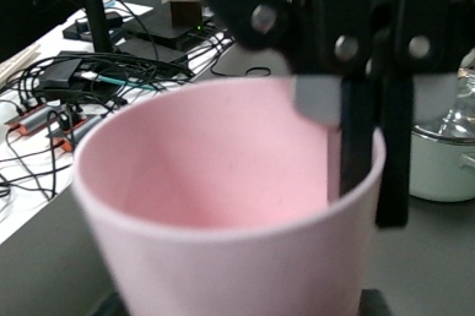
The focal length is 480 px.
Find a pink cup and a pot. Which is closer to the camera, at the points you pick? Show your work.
Pink cup: at (235, 262), depth ≈ 8.4 cm
Pot: at (460, 150), depth ≈ 72.1 cm
Compare the depths: 8.4 < 72.1
Answer: pink cup
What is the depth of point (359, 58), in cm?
11.4
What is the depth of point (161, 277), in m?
0.09
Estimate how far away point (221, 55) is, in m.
1.22
